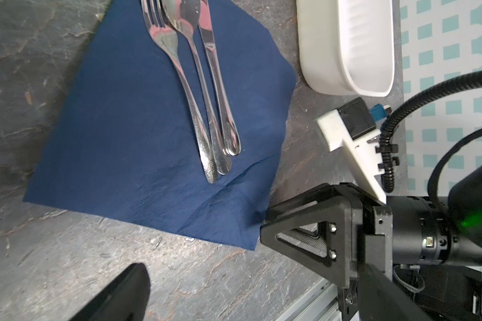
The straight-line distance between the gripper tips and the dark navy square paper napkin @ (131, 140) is 12.6cm.
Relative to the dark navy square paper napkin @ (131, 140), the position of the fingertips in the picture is lower.
